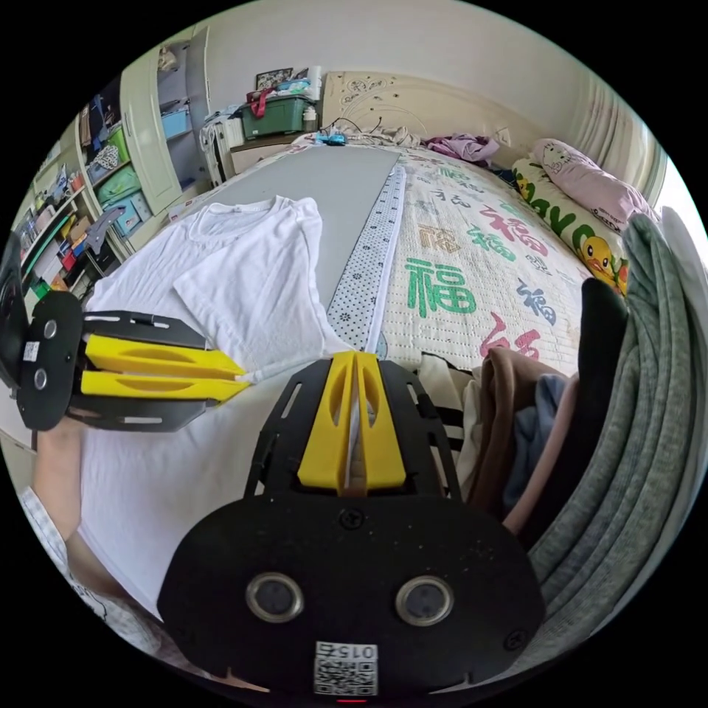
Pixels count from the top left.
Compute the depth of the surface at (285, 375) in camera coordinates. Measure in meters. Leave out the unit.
0.182

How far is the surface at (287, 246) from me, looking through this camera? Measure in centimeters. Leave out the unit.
26.3

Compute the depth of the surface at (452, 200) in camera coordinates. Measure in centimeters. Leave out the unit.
44.1

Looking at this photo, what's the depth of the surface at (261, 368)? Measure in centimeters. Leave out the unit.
18.3

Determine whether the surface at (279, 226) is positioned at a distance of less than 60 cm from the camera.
yes

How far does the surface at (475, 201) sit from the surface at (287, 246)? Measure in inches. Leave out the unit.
24.3

